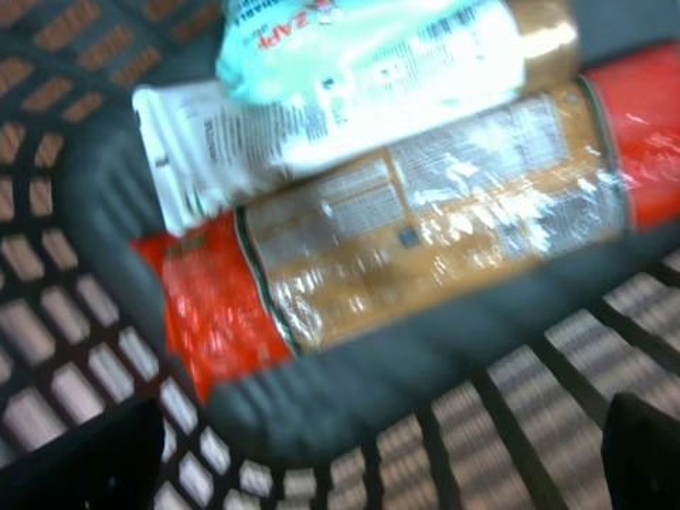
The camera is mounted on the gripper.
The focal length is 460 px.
What distance separates the spot at column 662, row 44 from the camera? About 8.8 inches.
Give me the range from the camera to the spot at column 466, row 488. About 7.4 inches.
At what distance from the camera does the spot at column 313, row 20 appear? About 7.7 inches.
